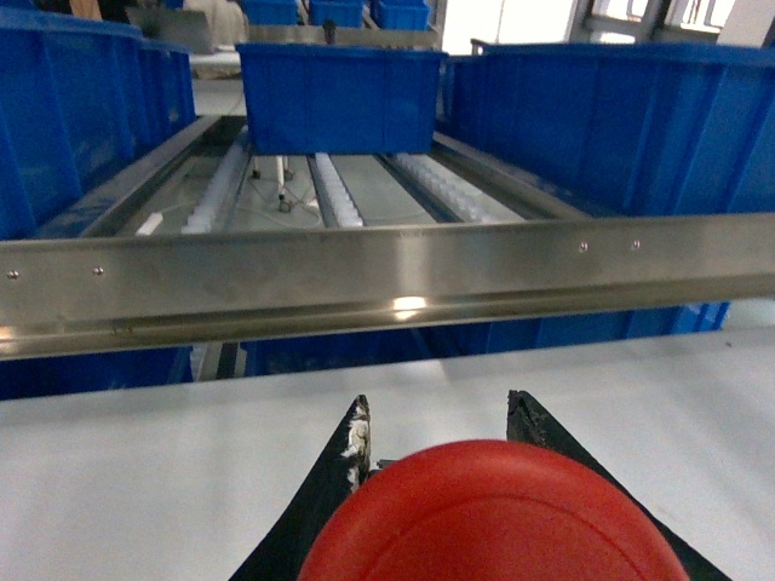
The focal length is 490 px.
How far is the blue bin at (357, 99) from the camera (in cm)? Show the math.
True span ≈ 31.9 cm
Edges: (246, 99), (435, 99)
Apparent span = 435 - 246 = 189 px
Depth = focal length · true span / apparent span = 490 · 31.9 / 189 = 82.7 cm
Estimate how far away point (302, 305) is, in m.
0.42
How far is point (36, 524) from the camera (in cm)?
36.1
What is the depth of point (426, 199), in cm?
71.4
